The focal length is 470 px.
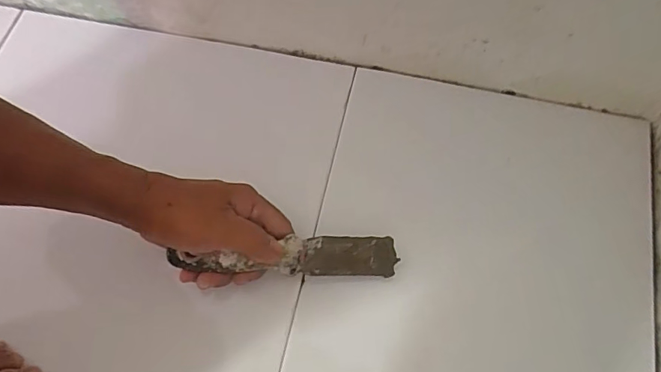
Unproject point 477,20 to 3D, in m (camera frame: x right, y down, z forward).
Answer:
(0.124, -0.141, 0.403)

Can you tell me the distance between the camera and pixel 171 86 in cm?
59.5

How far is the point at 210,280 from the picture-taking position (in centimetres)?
39.1

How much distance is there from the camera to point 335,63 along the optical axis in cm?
50.8

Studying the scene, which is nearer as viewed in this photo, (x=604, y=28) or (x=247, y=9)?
(x=604, y=28)

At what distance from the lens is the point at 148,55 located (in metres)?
0.57

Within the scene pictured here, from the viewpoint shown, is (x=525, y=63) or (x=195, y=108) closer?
(x=525, y=63)

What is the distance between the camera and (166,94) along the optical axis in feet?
1.99

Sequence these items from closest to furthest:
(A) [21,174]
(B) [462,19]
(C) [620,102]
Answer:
(A) [21,174] < (B) [462,19] < (C) [620,102]

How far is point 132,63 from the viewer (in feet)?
1.91

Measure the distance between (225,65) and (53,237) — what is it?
32.1 centimetres

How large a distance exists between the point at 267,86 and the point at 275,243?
24.9 cm

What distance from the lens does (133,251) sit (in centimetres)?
63.7

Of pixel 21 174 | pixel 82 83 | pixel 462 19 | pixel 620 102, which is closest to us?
pixel 21 174

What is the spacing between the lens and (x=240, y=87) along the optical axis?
57.5 cm

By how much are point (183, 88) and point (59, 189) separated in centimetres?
27.4

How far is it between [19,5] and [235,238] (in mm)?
430

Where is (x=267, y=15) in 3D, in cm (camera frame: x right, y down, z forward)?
(-6.2, -16.9, 46.8)

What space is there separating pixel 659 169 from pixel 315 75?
353 mm

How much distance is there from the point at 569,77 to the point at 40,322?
698 mm

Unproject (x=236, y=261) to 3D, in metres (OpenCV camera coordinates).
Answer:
(-0.076, 0.062, 0.383)

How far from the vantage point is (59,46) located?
583 mm

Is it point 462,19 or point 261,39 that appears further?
point 261,39
